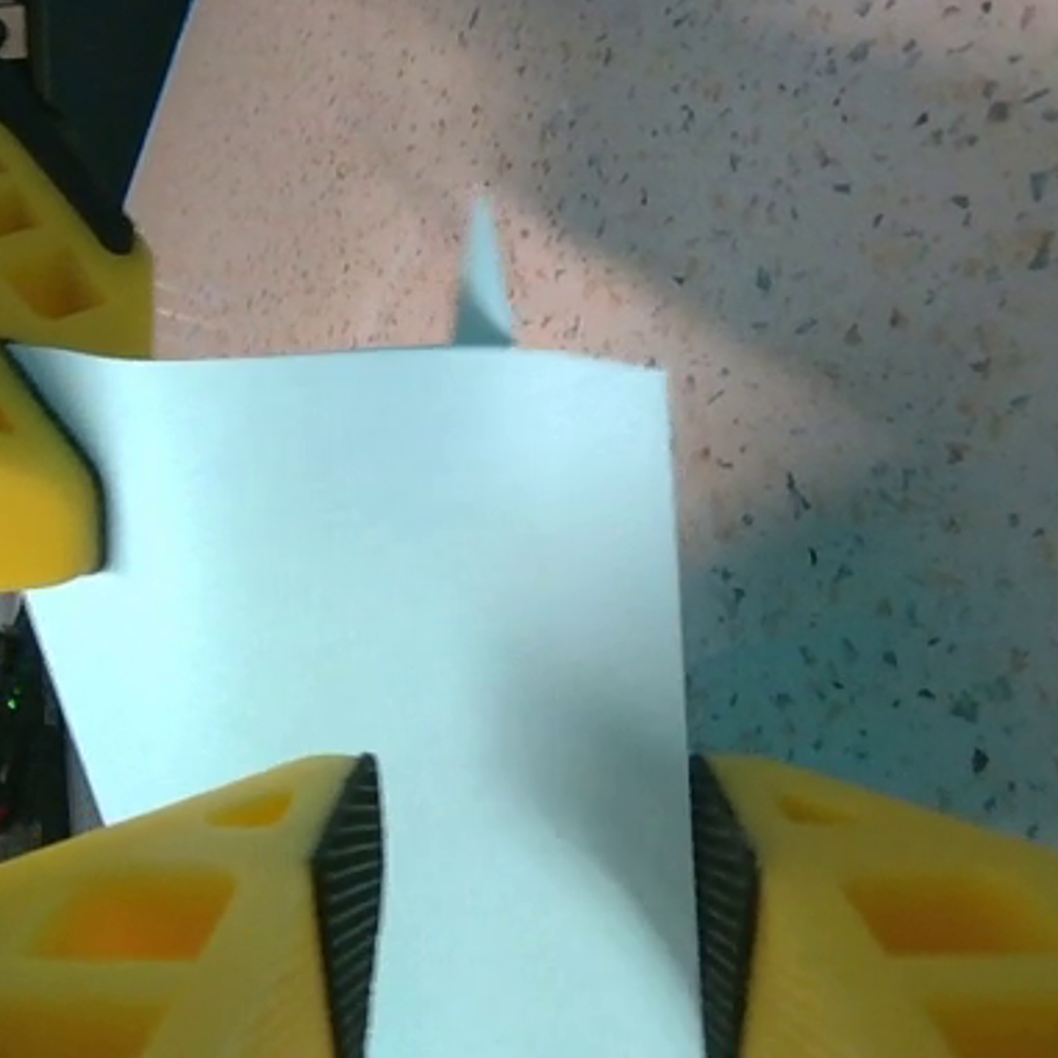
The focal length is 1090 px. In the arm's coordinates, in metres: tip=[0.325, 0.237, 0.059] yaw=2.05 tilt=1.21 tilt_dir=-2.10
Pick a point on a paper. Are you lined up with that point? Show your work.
Paper: pixel (401, 565)
Where the gripper would land if it went straight down: (532, 809)
Offset right in the image: about 0.000 m
Offset up in the image: about 0.019 m
Image right, in the arm's axes = (cos(yaw), sin(yaw)) = (cos(2.05), sin(2.05)) = (-0.461, 0.887)
Image up, in the arm's axes = (-sin(yaw), cos(yaw)) = (-0.887, -0.461)
Move = offset right * image right + offset up * image up = 0.000 * (-0.461, 0.887) + 0.019 * (-0.887, -0.461) = (-0.017, -0.009) m
New position = tip + move = (0.325, 0.237) + (-0.017, -0.009) = (0.308, 0.228) m
Distance to move = sqrt((-0.017)^2 + (-0.009)^2) = 0.019 m
Lined up (within 0.02 m)? 0.019 < 0.02, so yes
